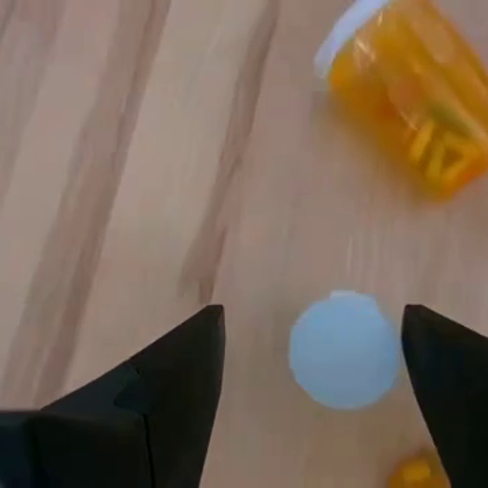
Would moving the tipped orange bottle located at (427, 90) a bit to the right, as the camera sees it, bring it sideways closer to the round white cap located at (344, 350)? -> no
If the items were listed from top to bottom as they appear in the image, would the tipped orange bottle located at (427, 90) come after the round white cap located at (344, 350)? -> no
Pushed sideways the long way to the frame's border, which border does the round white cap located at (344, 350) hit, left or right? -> left
